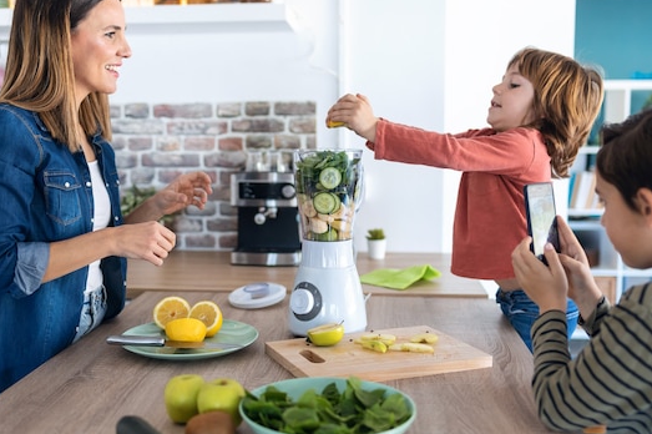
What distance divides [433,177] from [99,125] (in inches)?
56.1

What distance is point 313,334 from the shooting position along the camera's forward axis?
1.50 metres

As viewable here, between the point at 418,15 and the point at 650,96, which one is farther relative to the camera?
the point at 650,96

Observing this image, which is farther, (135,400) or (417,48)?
(417,48)

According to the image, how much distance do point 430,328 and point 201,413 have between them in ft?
2.34

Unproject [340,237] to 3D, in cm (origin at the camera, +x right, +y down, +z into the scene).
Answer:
(3, 4, 163)

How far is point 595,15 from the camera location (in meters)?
5.82

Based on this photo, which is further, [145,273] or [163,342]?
[145,273]

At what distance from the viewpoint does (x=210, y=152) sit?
300 cm

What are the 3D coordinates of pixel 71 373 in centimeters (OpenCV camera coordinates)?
(-48, 29, 139)

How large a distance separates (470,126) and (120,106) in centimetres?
139

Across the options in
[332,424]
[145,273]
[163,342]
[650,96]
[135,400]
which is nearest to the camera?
[332,424]

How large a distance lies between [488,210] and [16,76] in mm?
1207

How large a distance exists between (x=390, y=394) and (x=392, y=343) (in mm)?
372

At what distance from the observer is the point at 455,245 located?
6.80 feet

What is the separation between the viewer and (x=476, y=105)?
297 cm

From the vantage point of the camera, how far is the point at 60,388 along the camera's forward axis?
1314 millimetres

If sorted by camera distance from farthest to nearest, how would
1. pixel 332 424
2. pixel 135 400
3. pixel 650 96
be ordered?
pixel 650 96, pixel 135 400, pixel 332 424

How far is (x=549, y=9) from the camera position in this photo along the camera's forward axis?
3002 mm

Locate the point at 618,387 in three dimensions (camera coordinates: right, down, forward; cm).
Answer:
(40, 23, 103)

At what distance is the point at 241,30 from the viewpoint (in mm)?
2881

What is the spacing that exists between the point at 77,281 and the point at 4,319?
0.55ft

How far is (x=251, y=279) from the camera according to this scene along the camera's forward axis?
2454mm
